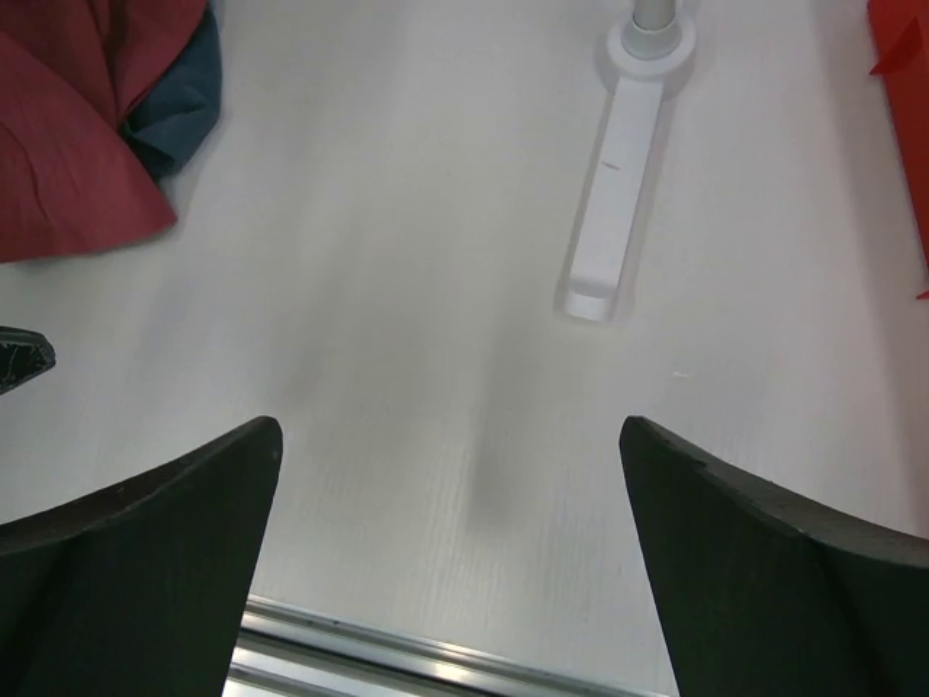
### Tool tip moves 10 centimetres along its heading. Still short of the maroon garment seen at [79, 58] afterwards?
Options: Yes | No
Yes

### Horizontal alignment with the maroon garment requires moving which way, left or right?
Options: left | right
left

